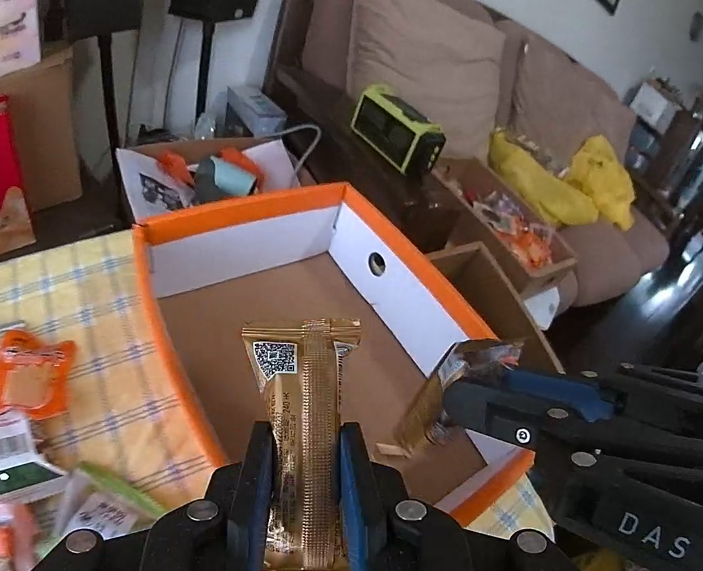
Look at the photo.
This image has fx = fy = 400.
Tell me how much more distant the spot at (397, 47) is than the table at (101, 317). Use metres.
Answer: 0.535
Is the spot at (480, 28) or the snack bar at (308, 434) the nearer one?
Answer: snack bar at (308, 434)
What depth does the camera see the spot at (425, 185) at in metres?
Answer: 0.577
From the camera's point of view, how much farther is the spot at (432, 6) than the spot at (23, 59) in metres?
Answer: 0.429
